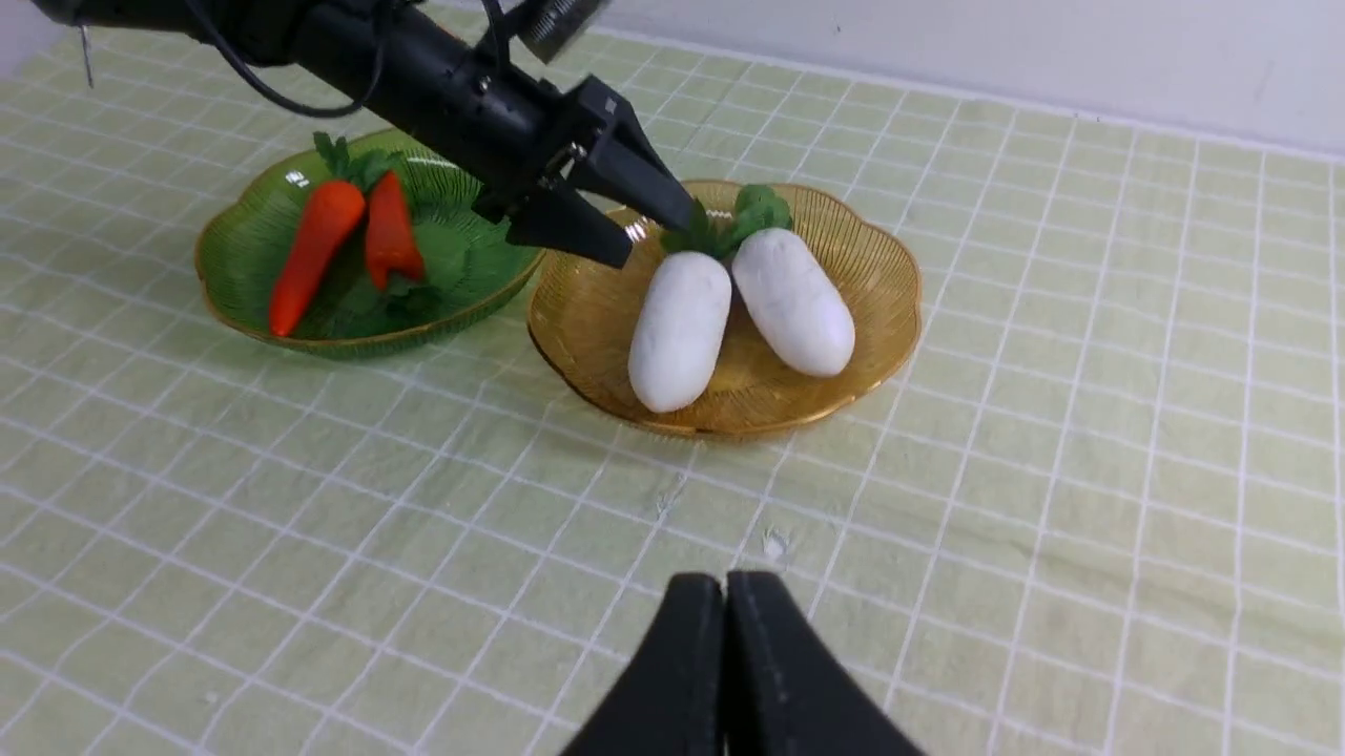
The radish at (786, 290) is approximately 5.4 cm in width.
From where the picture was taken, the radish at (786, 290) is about 58.2 cm away.
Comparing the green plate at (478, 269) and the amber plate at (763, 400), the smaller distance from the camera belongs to the amber plate.
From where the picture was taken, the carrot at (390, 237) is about 65.8 cm away.
